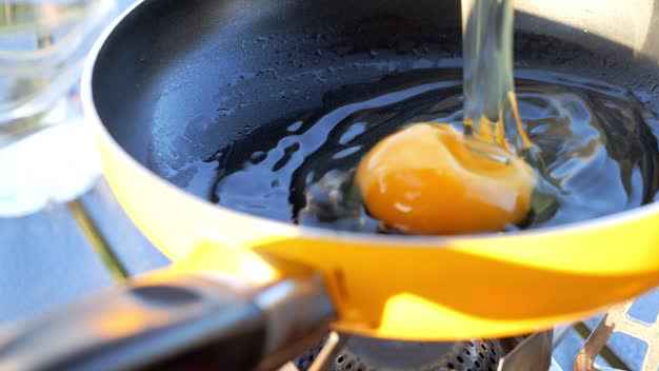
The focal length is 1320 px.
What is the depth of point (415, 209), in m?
0.343
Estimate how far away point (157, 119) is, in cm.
38.8
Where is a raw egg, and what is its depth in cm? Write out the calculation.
Location: (443, 182)
Endpoints: (357, 174), (532, 191)
Span in the image = √((532 - 357)² + (191 - 174)²) = 176 px
Real span ≈ 4.6 cm
Distance = focal length · real span / span in the image = 1320 · 4.6 / 176 = 34.5 cm
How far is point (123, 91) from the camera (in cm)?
37.8
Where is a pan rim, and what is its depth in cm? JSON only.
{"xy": [455, 240], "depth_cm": 27.8}
